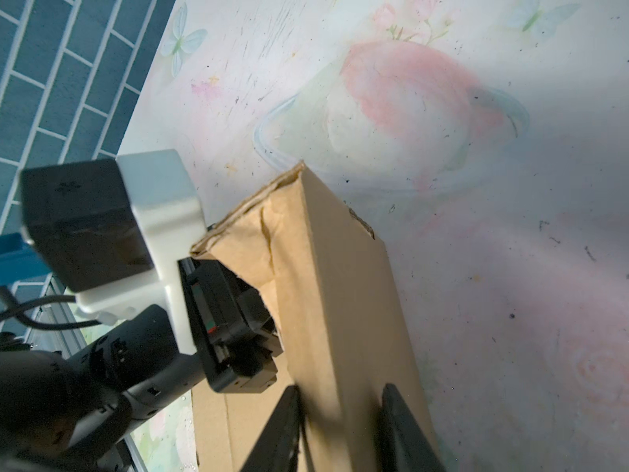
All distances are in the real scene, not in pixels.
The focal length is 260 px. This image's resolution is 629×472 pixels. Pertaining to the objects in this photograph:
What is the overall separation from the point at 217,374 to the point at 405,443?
0.338 feet

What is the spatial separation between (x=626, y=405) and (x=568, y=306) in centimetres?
5.9

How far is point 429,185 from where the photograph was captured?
219mm

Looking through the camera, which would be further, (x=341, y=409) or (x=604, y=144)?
(x=604, y=144)

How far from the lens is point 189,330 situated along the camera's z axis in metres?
0.15

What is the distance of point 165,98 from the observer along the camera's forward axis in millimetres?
457

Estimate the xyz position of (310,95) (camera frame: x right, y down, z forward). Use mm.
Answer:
(-2, -144, 301)

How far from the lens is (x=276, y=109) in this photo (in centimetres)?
32.5

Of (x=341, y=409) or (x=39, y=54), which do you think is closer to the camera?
(x=341, y=409)

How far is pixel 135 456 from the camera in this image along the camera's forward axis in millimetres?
375

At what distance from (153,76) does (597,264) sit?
623 mm

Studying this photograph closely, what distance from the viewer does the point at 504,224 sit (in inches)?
7.33

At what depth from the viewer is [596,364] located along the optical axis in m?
0.15

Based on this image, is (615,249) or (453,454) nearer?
(615,249)

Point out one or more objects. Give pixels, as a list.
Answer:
- doubled wall [341,286]

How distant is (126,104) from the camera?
0.55 meters

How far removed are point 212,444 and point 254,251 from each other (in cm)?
30.3

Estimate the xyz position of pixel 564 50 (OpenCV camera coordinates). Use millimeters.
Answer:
(182, -127, 183)
